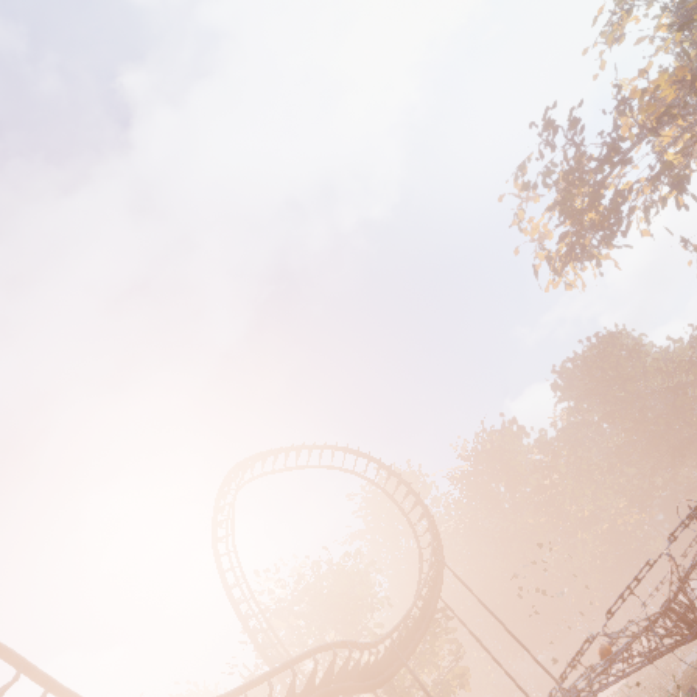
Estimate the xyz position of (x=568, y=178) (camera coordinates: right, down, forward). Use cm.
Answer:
(1431, -1142, 3391)

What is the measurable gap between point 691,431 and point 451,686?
62580mm

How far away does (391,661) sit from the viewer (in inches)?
896

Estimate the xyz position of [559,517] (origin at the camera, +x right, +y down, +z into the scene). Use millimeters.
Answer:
(28507, 22969, 74277)

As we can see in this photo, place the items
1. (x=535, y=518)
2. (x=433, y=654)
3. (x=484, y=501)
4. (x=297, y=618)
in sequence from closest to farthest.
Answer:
1. (x=297, y=618)
2. (x=433, y=654)
3. (x=535, y=518)
4. (x=484, y=501)

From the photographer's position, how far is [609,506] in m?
85.1

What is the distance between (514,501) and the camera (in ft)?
268

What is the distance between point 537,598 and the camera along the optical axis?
6532cm

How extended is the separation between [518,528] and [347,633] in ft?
141

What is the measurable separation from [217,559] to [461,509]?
62220 mm

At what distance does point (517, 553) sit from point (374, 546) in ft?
69.9

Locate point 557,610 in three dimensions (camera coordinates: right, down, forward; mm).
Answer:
(24866, 31585, 66194)

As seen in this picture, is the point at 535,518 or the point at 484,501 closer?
the point at 535,518

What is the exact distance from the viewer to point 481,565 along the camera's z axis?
7642 centimetres

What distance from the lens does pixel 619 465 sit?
3389 inches

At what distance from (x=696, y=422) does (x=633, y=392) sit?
9.91 m

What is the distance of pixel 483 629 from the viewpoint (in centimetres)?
7670

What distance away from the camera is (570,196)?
37.6 m

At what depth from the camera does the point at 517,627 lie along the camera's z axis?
68599 mm

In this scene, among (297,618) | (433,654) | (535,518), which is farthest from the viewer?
(535,518)

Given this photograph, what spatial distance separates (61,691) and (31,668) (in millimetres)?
1041

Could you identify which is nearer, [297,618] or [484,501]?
[297,618]
